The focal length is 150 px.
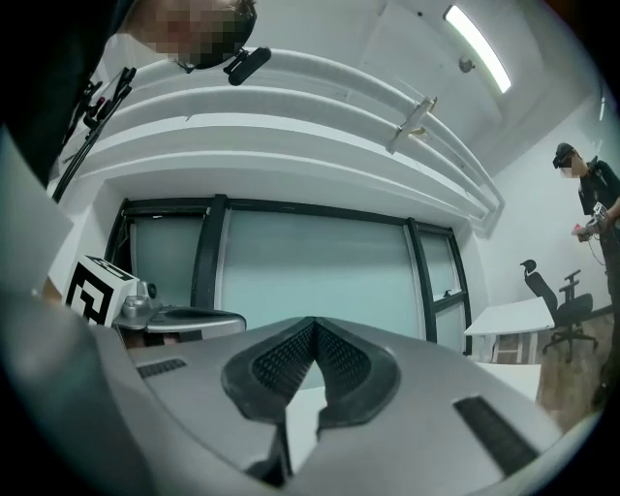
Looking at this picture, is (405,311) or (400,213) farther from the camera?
(400,213)

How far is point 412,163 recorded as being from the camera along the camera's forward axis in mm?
992

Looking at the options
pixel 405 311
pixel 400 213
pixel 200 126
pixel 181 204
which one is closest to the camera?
pixel 200 126

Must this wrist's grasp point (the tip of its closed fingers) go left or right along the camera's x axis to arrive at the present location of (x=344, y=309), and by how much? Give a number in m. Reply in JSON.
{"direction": "right", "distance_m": 0.229}

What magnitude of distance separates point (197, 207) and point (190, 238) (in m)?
0.21

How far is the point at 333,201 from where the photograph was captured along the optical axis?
1049 millimetres

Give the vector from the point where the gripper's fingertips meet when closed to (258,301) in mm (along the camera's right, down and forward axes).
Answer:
(-314, 287, 711)

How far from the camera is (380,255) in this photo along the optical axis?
3.785 ft

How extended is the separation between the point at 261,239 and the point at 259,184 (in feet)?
1.16

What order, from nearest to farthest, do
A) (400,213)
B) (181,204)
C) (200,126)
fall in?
(200,126) → (181,204) → (400,213)

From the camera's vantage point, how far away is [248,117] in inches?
26.60

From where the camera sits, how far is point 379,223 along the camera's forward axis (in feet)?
4.16

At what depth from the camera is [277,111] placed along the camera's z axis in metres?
0.58

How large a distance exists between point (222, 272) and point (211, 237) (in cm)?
22.0

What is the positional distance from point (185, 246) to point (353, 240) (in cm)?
121.4

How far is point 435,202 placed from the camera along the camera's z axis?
111.2 cm

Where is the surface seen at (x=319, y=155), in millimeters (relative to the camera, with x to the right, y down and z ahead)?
(50, -594, 878)

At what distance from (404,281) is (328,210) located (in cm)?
89.8

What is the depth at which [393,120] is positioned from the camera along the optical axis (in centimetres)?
72.6

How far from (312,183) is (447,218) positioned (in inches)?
62.01

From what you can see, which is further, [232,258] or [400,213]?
[400,213]

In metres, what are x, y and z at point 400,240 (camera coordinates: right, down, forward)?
(0.849, -0.043, 1.273)

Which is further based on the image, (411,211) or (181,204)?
(411,211)

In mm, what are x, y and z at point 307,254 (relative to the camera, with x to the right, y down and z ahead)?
(-28, 62, 994)

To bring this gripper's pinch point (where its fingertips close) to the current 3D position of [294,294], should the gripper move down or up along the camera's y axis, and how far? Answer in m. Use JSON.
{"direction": "down", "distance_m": 0.259}

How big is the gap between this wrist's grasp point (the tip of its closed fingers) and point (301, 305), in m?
0.84

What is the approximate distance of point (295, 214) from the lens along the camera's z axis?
107.2 cm
